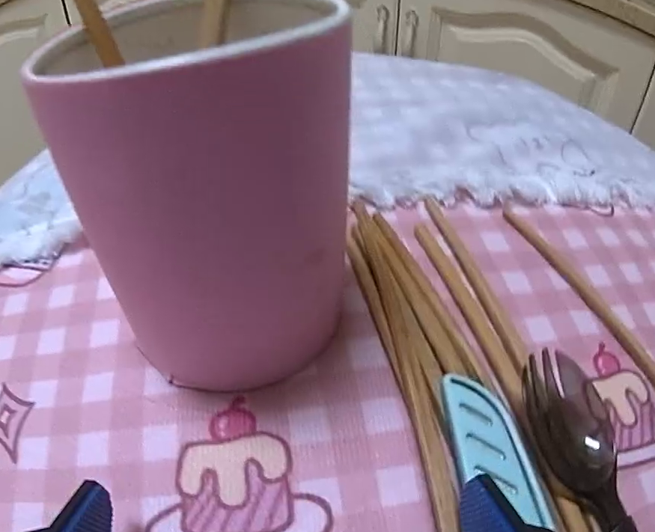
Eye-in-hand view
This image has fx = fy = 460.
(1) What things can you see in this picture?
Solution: I can see a pink cup with wooden sticks in it, loose wooden chopsticks, a light blue slotted utensil, a dark fork and spoon, a pink checked tablecloth with cake drawings, a whitish cloth, cream cabinets and blue gripper tips.
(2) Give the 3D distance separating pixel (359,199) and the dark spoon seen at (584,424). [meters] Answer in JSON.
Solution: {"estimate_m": 0.14}
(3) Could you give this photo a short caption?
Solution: A robot gripper reaches over a pink checked tablecloth set with a pink cup and scattered chopsticks and utensils.
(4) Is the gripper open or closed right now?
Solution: The gripper is open, with its two blue fingertips spread well apart at the bottom of the view.
